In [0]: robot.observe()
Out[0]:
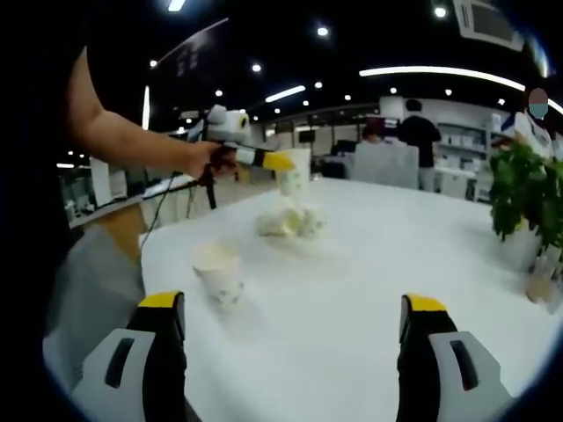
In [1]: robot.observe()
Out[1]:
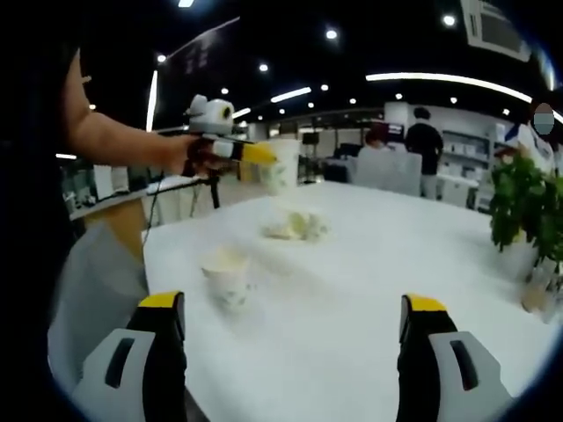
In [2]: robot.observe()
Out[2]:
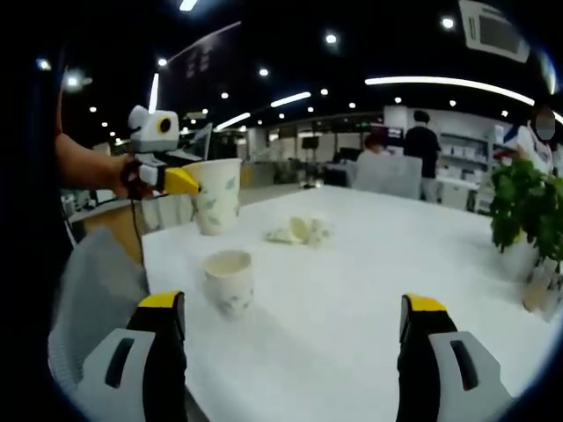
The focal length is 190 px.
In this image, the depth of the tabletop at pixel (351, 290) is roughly 31 cm.
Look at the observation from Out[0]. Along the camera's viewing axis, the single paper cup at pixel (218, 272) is 21 cm out.
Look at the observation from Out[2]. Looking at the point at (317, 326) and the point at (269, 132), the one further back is the point at (269, 132).
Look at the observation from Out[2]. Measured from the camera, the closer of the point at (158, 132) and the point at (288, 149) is the point at (158, 132).
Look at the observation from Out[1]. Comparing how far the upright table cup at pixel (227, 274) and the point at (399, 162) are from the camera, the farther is the point at (399, 162).
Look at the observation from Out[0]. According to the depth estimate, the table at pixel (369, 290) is 28 cm from the camera.
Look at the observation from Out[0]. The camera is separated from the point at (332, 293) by 28 cm.
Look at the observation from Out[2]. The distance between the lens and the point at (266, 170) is 560 cm.
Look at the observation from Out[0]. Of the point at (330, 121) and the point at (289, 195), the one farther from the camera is the point at (330, 121).
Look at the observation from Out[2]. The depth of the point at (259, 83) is 346 cm.
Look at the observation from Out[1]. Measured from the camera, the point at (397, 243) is 45 cm away.
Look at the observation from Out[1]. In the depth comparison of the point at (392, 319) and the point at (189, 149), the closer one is the point at (392, 319).
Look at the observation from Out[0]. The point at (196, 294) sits 29 cm from the camera.
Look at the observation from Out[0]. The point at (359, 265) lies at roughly 35 cm from the camera.
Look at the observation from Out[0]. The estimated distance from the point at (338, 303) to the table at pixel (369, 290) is 6 cm.
